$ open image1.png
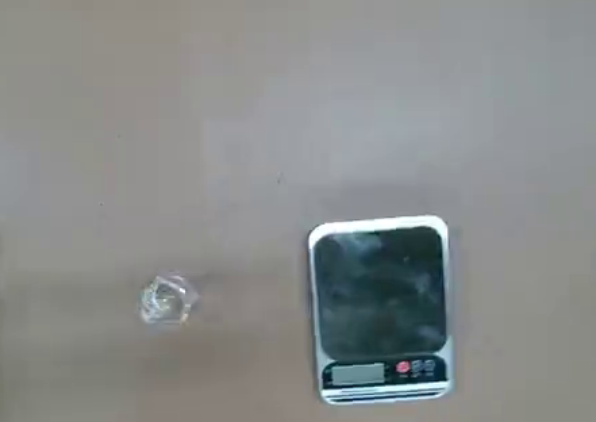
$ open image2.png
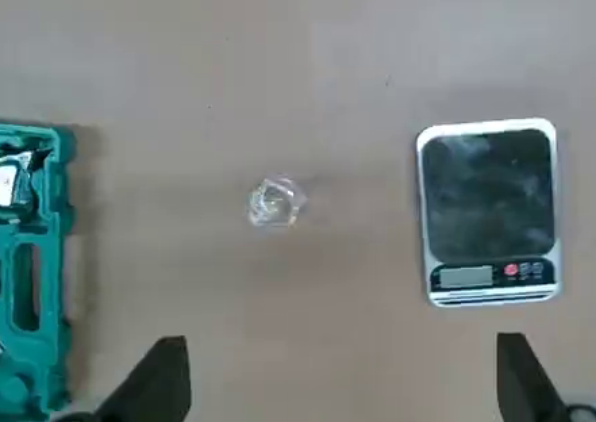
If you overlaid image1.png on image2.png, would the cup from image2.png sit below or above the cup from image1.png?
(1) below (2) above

2

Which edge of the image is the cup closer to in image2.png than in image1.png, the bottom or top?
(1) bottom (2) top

2

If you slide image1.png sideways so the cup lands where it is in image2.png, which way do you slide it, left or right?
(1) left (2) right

2

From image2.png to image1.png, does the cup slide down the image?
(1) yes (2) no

1

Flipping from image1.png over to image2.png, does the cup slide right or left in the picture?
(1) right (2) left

1

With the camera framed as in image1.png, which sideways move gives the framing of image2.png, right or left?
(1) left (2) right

1

